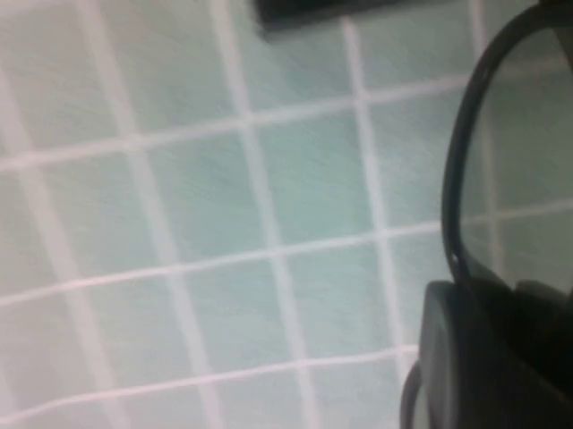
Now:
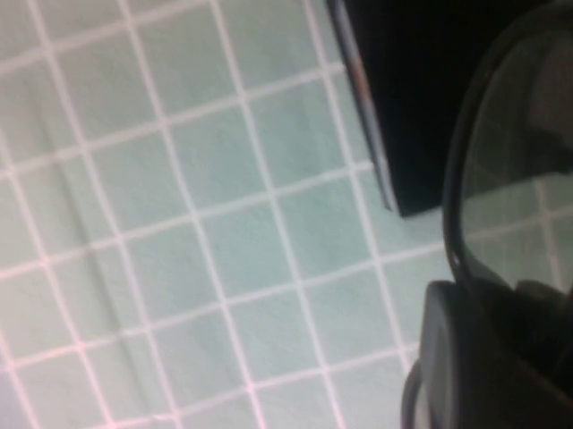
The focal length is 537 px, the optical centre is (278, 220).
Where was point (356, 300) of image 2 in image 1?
[212, 174]
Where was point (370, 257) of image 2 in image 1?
[235, 113]
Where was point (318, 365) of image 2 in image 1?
[153, 261]
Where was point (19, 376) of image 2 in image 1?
out of view
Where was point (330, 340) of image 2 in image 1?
[172, 228]
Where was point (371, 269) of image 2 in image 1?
[235, 131]
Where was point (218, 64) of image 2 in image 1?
out of view
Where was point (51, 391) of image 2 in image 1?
out of view
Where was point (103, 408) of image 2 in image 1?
out of view
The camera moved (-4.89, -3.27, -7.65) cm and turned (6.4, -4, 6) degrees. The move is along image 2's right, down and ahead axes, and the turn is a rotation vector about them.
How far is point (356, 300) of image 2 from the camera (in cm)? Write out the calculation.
Match in image 1: (212, 174)
Lens distortion: small
Without the rotation = (212, 174) rotated by (-6.4, 4, -6) degrees = (249, 239)
Shift in x = 249 - 356 = -107 px
Pixels from centre = 249 - 278 = -29 px
Depth = (focal length * move right - pixels from centre * move ahead) / shift = (537 * (-4.89) - (-29) * (-7.65)) / (-107) = (-2625.93 - 221.85) / (-107) = -2847.78 / (-107) = 26.6 cm
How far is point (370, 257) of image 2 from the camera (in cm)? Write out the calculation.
Match in image 1: (235, 113)
Lens distortion: small
Without the rotation = (235, 113) rotated by (-6.4, 4, -6) degrees = (265, 177)
Shift in x = 265 - 370 = -105 px
Pixels from centre = 265 - 278 = -13 px
Depth = (focal length * move right - pixels from centre * move ahead) / shift = (537 * (-4.89) - (-13) * (-7.65)) / (-105) = (-2625.93 - 99.45) / (-105) = -2725.38 / (-105) = 26.0 cm
